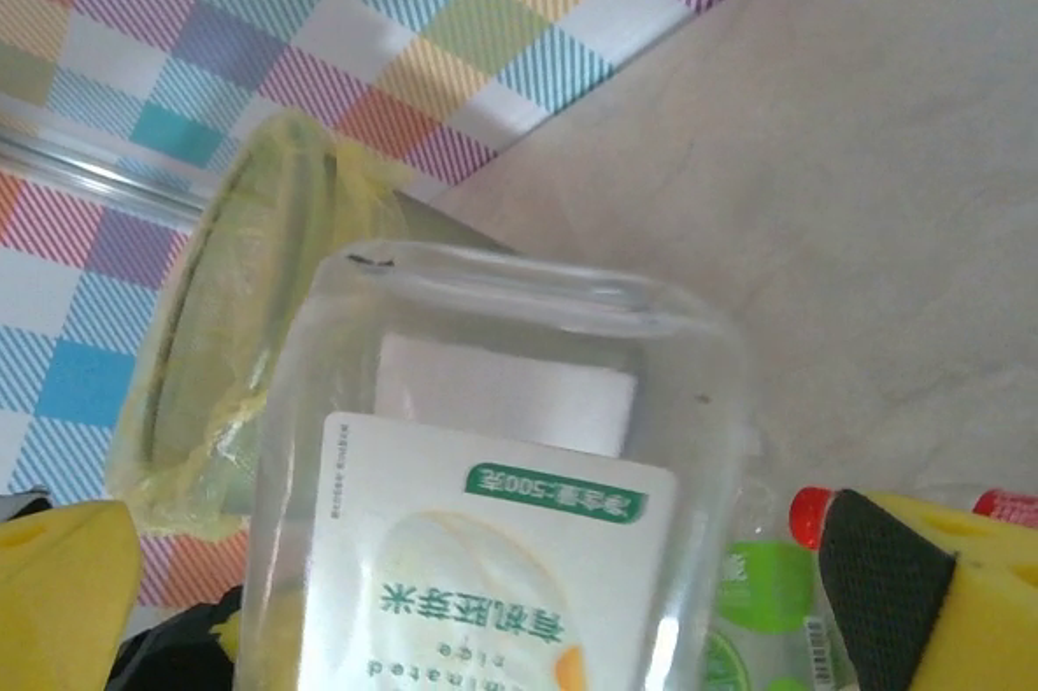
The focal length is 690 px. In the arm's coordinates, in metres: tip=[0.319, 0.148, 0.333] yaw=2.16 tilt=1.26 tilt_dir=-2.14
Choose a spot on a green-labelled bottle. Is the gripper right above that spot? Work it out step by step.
Green-labelled bottle: pixel (758, 621)
Spot straight below the gripper: right of the image
Offset right in the image ≈ -0.126 m
Offset up in the image ≈ 0.023 m
Image right, in the arm's axes = (cos(yaw), sin(yaw)) = (cos(2.16), sin(2.16)) = (-0.556, 0.831)
Image up, in the arm's axes = (-sin(yaw), cos(yaw)) = (-0.831, -0.556)
Move = offset right × image right + offset up × image up = -0.126 × (-0.556, 0.831) + 0.023 × (-0.831, -0.556) = (0.051, -0.117) m
Target = tip + move = (0.319, 0.148) + (0.051, -0.117) = (0.370, 0.031) m
Length of the move = √(0.051² + (-0.117)²) = 0.128 m
Lined up (within 0.02 m)? 0.128 ≥ 0.02, so no
